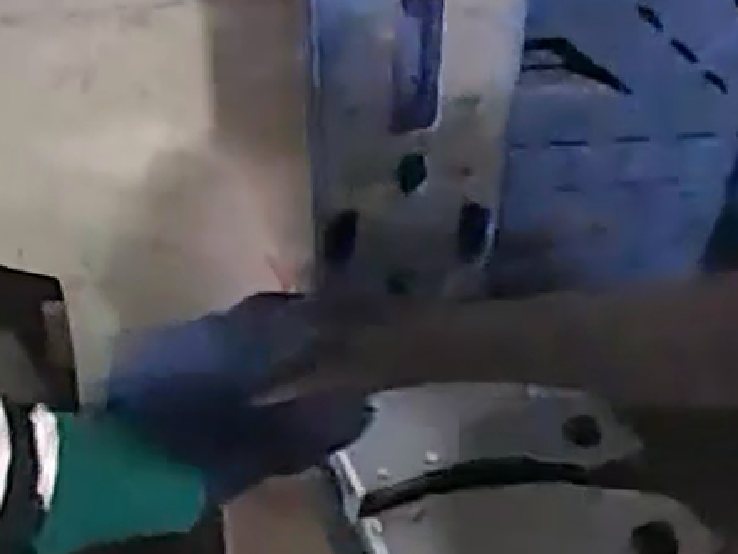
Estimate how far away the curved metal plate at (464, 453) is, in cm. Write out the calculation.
Edges: (330, 472), (616, 419)
Actual span ≈ 16.9 cm
Span in pixels = √((616 - 330)² + (472 - 419)²) = 291 px
Focal length ≈ 1230 px
Distance = focal length · actual span / span in pixels = 1230 · 16.9 / 291 = 71.4 cm
